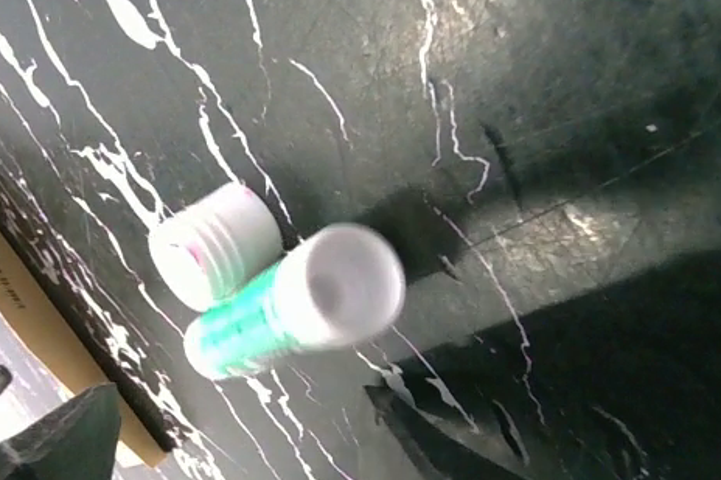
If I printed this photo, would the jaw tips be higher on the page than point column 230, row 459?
Yes.

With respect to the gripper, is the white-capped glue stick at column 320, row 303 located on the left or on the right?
Right.

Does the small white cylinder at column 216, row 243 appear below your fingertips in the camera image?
No.

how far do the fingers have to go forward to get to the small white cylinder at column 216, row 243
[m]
0.015 m.

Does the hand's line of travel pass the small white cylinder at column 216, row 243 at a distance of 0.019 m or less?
No.

